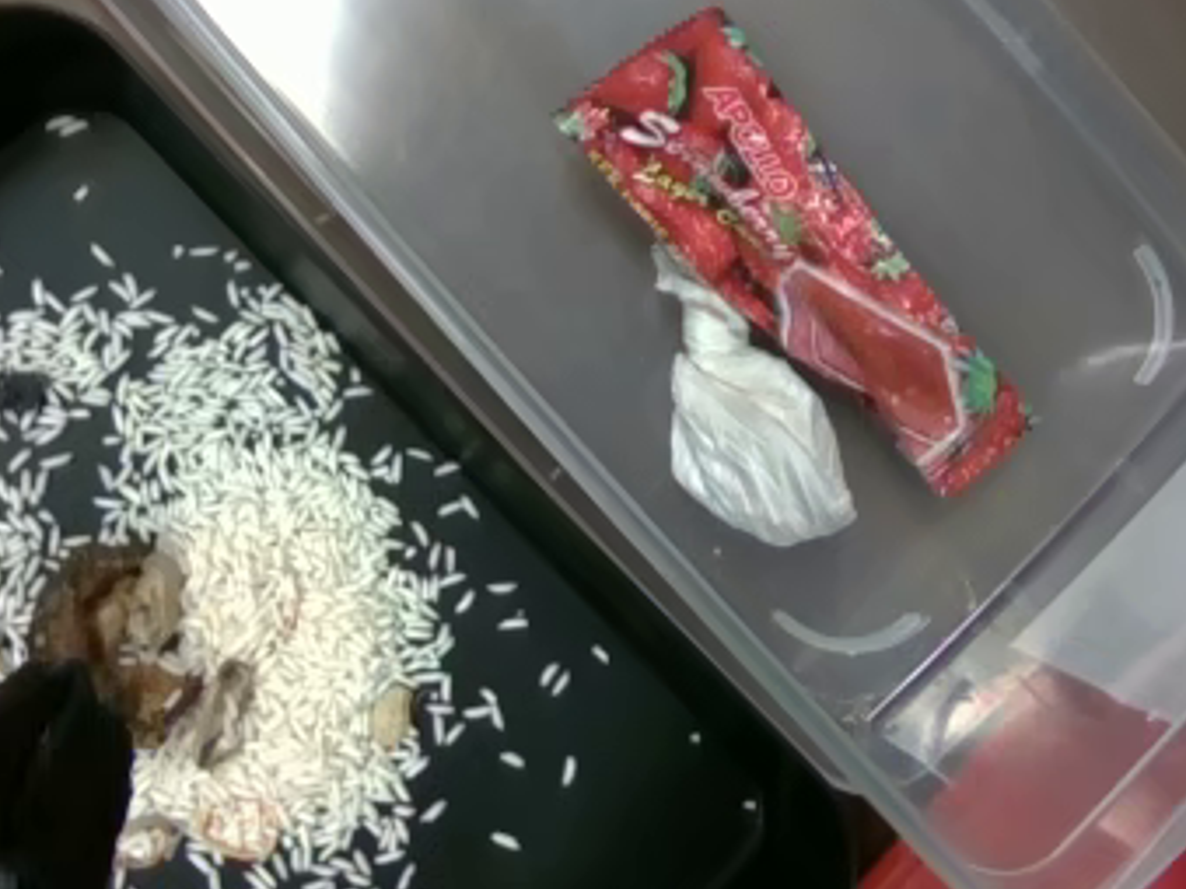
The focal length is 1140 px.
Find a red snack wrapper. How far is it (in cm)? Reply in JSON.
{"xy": [687, 127], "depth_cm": 28.1}
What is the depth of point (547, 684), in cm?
27.7
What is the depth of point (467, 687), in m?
0.273
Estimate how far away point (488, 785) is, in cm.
27.1
